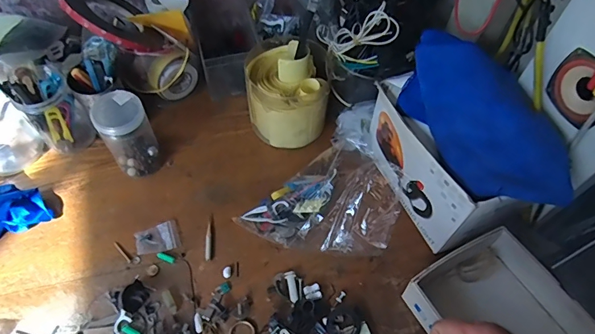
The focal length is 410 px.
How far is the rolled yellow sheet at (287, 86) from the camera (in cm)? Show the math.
Opposite edges: (284, 37), (284, 148)
Physical size ≈ 17.1 cm
Size in the image = 148 - 37 = 111 px
Depth = focal length × physical size / size in the image = 410 × 17.1 / 111 = 63.2 cm
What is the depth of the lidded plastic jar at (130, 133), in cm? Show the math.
Opposite edges: (108, 92), (145, 176)
Physical size ≈ 12.9 cm
Size in the image = √((145 - 108)² + (176 - 92)²) = 92 px
Depth = focal length × physical size / size in the image = 410 × 12.9 / 92 = 57.5 cm
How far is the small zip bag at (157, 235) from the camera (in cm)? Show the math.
Opposite edges: (135, 244), (178, 233)
Physical size ≈ 6.1 cm
Size in the image = √((178 - 135)² + (244 - 233)²) = 44 px
Depth = focal length × physical size / size in the image = 410 × 6.1 / 44 = 56.8 cm
